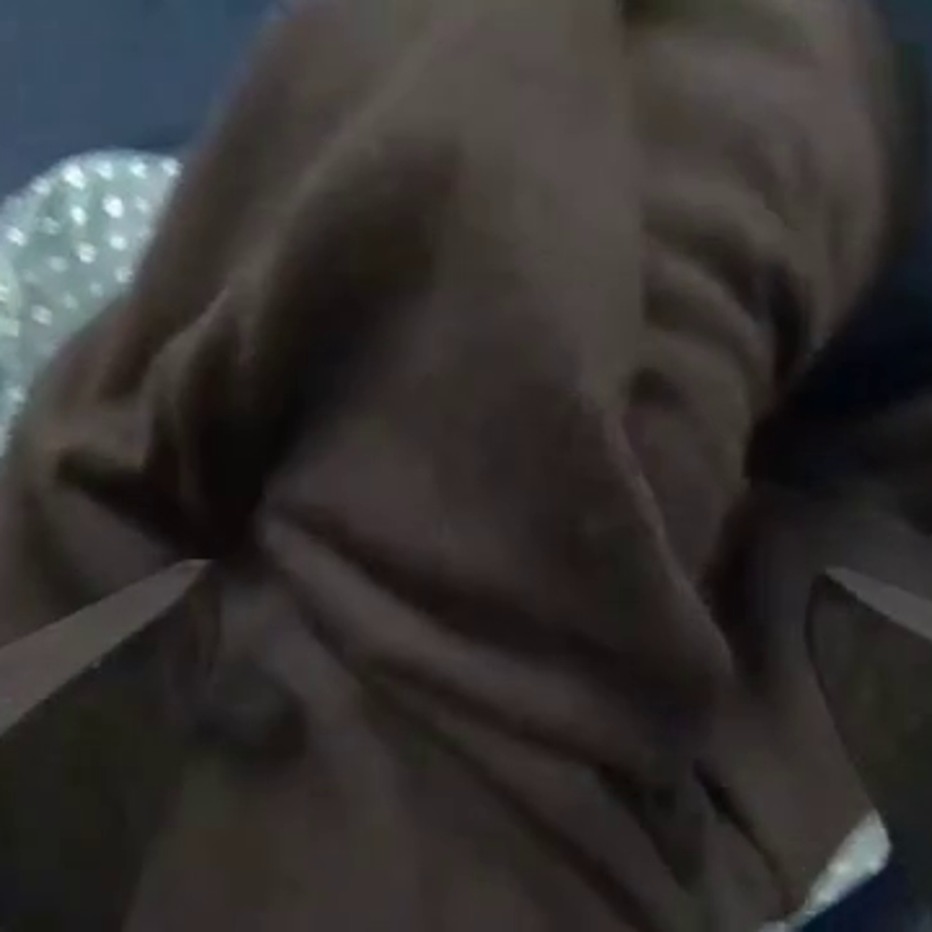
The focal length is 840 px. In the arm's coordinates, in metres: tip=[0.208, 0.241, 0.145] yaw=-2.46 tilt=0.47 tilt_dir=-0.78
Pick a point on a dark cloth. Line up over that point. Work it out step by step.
Dark cloth: pixel (508, 443)
Going straight down, the gripper lands at: (516, 619)
Offset right in the image ≈ -0.001 m
Offset up in the image ≈ 0.019 m
Image right, in the arm's axes = (cos(yaw), sin(yaw)) = (cos(-2.46), sin(-2.46)) = (-0.777, -0.630)
Image up, in the arm's axes = (-sin(yaw), cos(yaw)) = (0.630, -0.777)
Move = offset right × image right + offset up × image up = -0.001 × (-0.777, -0.630) + 0.019 × (0.630, -0.777) = (0.013, -0.014) m
Goal = tip + move = (0.208, 0.241) + (0.013, -0.014) = (0.221, 0.227) m
Length of the move = √(0.013² + (-0.014)²) = 0.019 m
Already lined up (within 0.02 m)? 0.019 < 0.02, so yes
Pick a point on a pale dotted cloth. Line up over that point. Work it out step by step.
Pale dotted cloth: pixel (60, 221)
Going straight down, the gripper lands at: (516, 619)
Offset right in the image ≈ -0.087 m
Offset up in the image ≈ 0.074 m
Image right, in the arm's axes = (cos(yaw), sin(yaw)) = (cos(-2.46), sin(-2.46)) = (-0.777, -0.630)
Image up, in the arm's axes = (-sin(yaw), cos(yaw)) = (0.630, -0.777)
Move = offset right × image right + offset up × image up = -0.087 × (-0.777, -0.630) + 0.074 × (0.630, -0.777) = (0.114, -0.003) m
Goal = tip + move = (0.208, 0.241) + (0.114, -0.003) = (0.322, 0.238) m
Length of the move = √(0.114² + (-0.003)²) = 0.114 m
Already lined up (within 0.02 m)? 0.114 ≥ 0.02, so no
